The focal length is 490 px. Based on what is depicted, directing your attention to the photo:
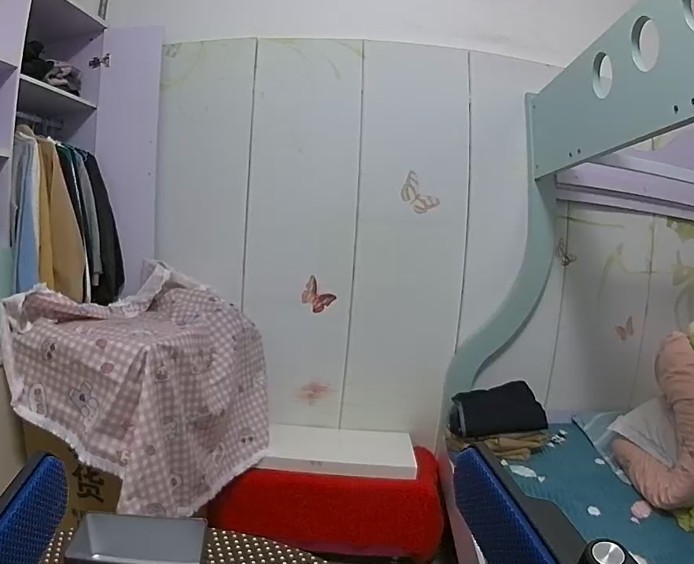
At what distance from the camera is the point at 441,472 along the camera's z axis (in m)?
1.637

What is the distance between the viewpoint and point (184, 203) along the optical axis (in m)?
1.767

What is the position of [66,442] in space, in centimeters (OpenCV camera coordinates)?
(-69.2, 40.0, 102.4)

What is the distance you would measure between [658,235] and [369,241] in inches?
47.74

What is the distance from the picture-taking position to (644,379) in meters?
1.735

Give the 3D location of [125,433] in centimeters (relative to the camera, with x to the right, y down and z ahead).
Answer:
(-51.0, 35.3, 101.4)

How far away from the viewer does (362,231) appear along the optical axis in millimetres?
1765

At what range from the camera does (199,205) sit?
1.767 meters

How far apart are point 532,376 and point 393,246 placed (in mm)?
729

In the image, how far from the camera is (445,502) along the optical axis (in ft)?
5.018

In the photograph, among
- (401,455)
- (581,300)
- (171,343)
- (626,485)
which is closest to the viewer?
(171,343)

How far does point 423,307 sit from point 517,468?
26.19 inches

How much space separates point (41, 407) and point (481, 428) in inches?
52.08

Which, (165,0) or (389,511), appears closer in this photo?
(389,511)

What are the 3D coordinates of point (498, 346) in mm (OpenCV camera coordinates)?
(568, 227, 1742)

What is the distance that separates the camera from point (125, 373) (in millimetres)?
1011

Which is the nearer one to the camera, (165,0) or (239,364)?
(239,364)

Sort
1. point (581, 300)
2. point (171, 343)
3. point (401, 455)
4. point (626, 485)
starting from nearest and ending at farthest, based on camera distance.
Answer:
point (171, 343), point (626, 485), point (401, 455), point (581, 300)

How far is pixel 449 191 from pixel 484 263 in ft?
0.937

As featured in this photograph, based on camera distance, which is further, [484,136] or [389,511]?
[484,136]

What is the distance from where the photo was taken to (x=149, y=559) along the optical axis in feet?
1.280

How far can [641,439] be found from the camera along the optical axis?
4.286 ft

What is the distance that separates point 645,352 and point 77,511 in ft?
6.976
